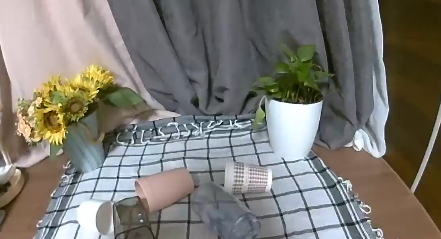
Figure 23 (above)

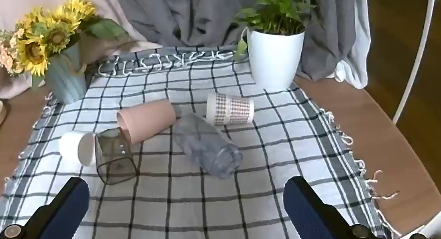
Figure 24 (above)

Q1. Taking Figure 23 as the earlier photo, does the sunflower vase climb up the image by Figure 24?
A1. yes

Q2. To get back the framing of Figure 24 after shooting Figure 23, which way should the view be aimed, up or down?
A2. down

